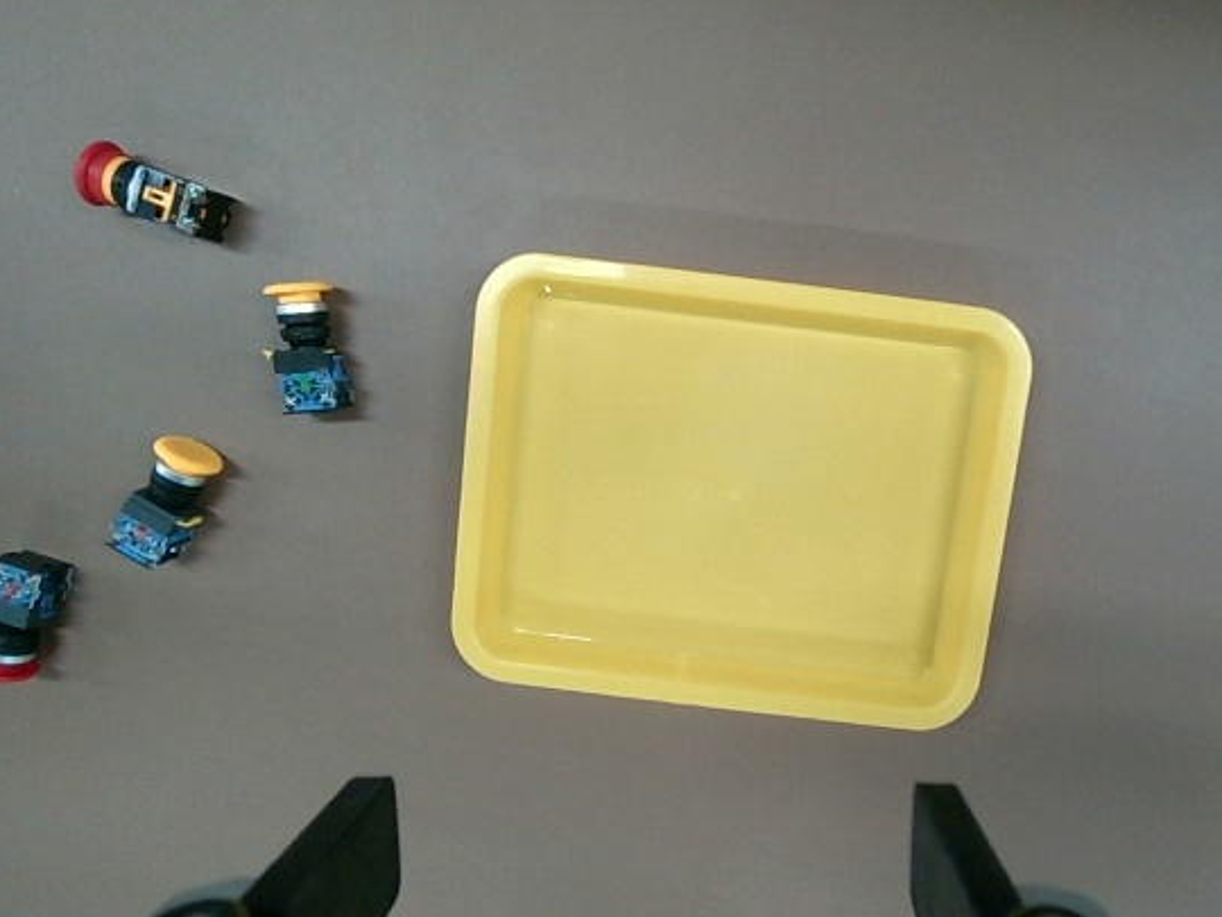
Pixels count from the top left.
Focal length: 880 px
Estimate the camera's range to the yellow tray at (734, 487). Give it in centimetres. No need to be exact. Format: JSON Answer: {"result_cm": 56}
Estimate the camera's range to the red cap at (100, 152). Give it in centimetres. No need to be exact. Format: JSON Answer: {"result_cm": 50}
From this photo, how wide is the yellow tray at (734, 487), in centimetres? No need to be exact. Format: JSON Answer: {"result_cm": 33}
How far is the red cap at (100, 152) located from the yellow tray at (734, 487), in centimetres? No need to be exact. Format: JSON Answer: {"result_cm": 42}
